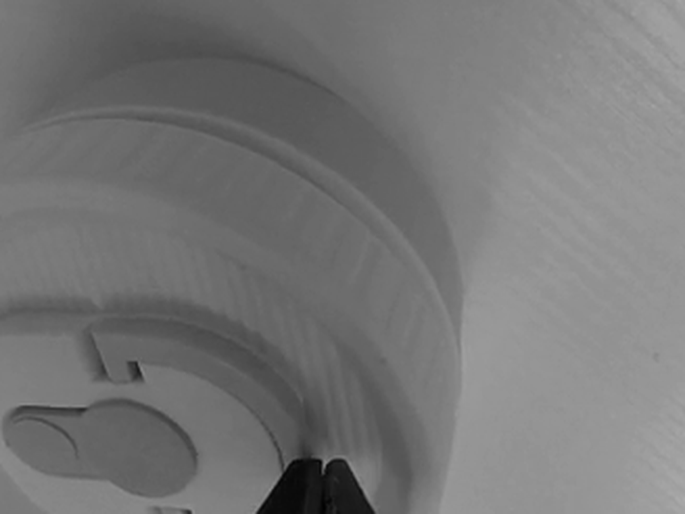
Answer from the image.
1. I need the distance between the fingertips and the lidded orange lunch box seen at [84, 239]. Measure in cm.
~5.8 centimeters.
